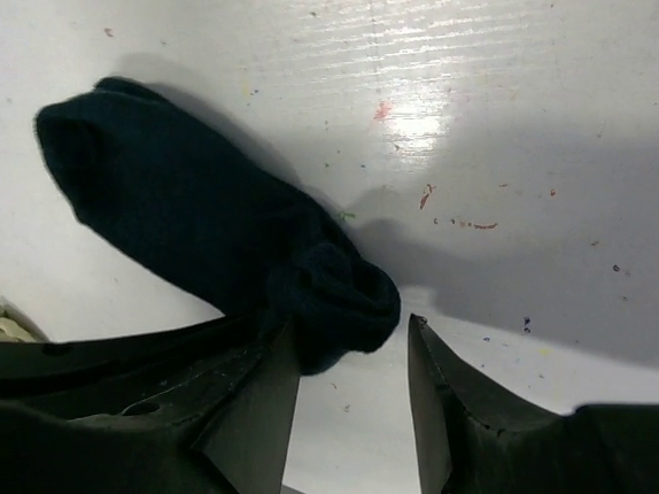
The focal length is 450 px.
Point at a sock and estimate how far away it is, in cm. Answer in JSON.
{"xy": [147, 177], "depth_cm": 16.9}
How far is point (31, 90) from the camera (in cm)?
19.0
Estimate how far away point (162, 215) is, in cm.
17.9
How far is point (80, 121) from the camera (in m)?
0.15
